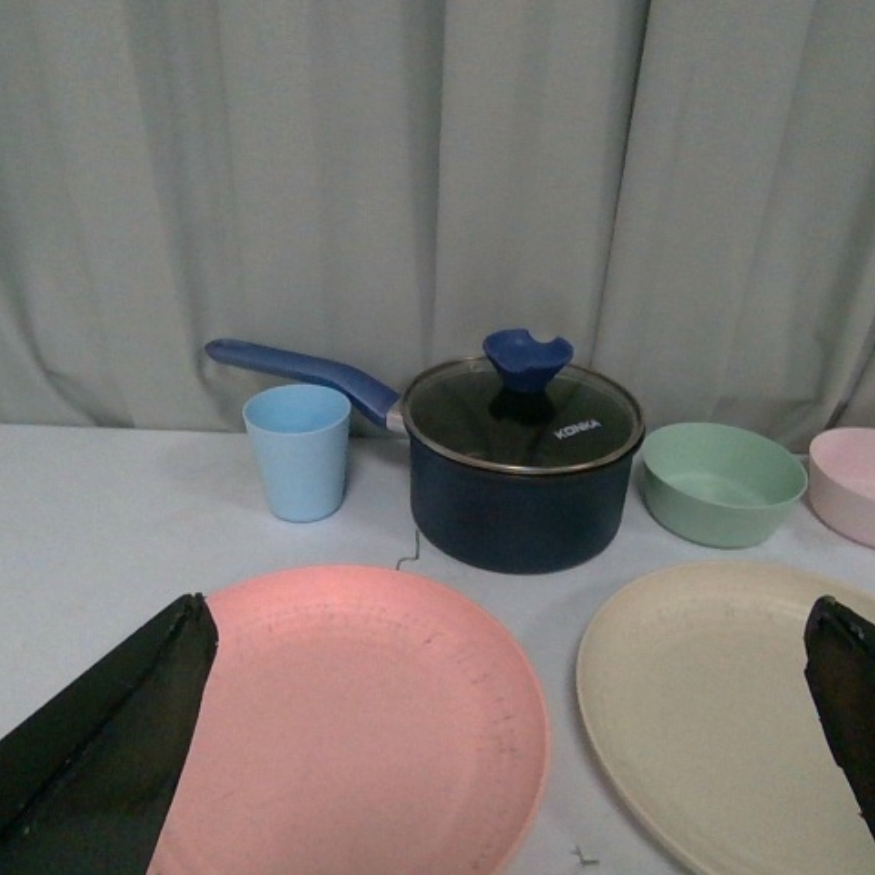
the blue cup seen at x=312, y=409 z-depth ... 21.8 in.
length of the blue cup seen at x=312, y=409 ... 4.0 in.
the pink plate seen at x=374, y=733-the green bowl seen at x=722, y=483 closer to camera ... The pink plate.
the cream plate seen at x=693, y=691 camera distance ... 16.0 in.
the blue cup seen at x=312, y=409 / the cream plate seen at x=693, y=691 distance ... 12.8 in.
